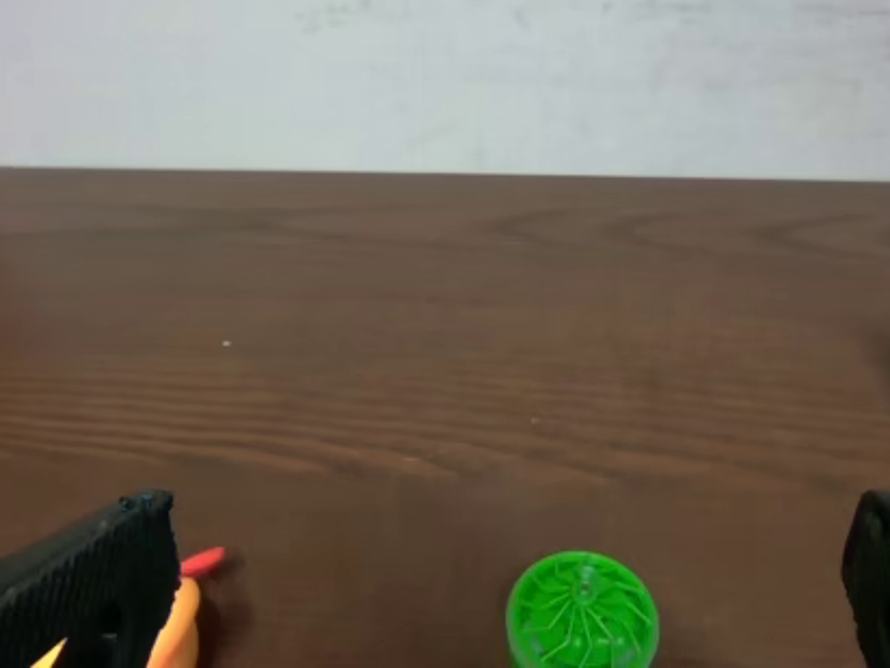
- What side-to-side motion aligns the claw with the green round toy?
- 3 centimetres right.
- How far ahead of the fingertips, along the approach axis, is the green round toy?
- 9 centimetres.
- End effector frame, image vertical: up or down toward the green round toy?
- Down.
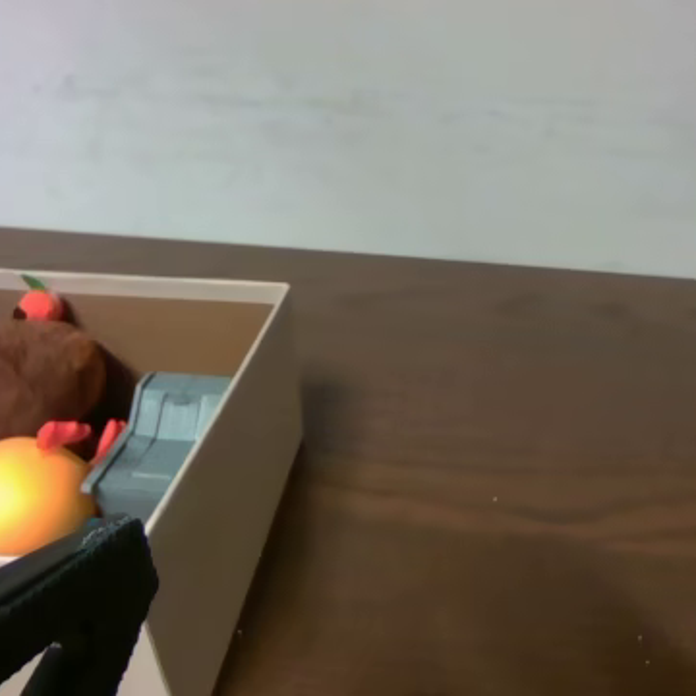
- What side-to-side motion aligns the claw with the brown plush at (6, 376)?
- 19 centimetres left.
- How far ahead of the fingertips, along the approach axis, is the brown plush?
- 17 centimetres.
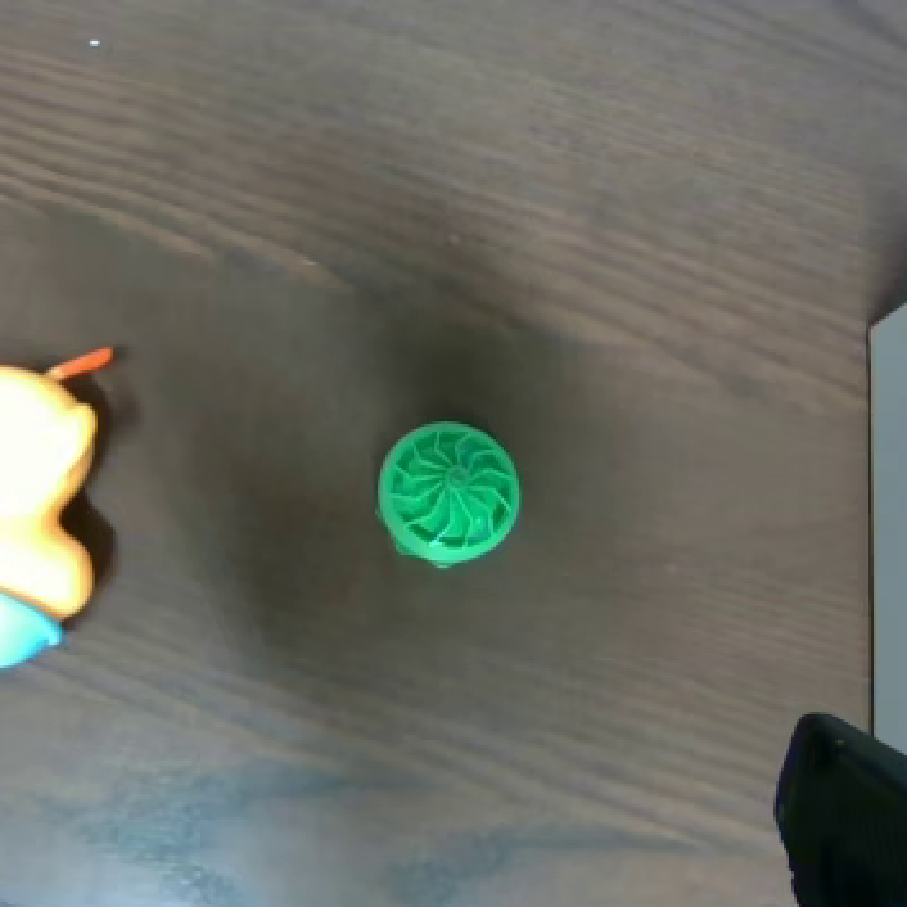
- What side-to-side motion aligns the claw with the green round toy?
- 3 centimetres right.
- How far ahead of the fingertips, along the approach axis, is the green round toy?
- 19 centimetres.
